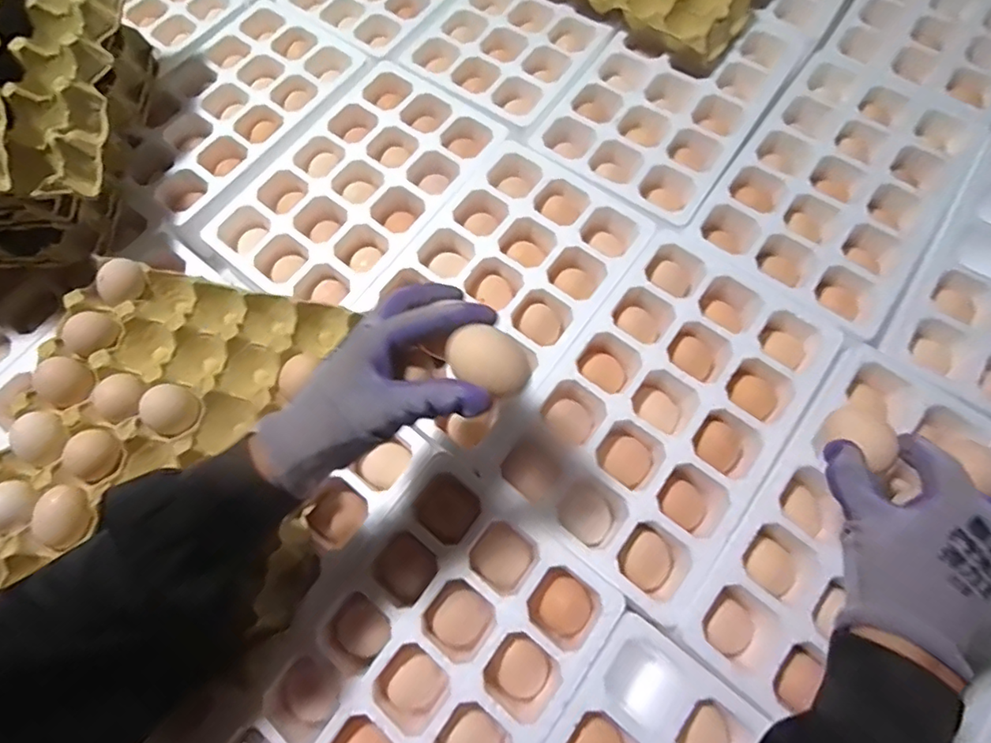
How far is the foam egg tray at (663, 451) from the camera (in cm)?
49.0
